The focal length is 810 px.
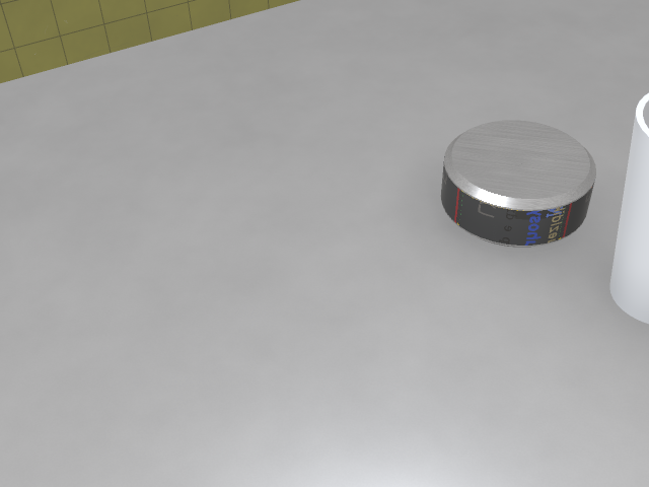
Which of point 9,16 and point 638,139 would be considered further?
point 9,16

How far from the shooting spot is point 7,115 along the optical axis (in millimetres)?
587

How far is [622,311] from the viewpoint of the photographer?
0.426 meters

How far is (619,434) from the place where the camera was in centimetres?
37.0

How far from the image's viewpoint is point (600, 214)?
1.590ft

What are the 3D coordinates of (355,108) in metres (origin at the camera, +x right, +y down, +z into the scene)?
(0.022, -0.097, 0.579)

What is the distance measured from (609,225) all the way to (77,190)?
1.077ft

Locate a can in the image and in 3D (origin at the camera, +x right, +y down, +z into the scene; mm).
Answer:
(517, 183), at (106, -33, 452)

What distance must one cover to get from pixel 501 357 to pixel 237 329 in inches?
5.30

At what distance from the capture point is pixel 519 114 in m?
0.567

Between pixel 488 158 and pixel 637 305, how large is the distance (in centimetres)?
11.6

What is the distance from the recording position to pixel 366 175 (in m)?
0.520

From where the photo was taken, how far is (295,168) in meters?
0.527

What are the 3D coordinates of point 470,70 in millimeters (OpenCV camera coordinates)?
(109, -130, 613)

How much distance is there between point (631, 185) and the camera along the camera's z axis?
38.4 cm

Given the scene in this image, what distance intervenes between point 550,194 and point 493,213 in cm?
3.1
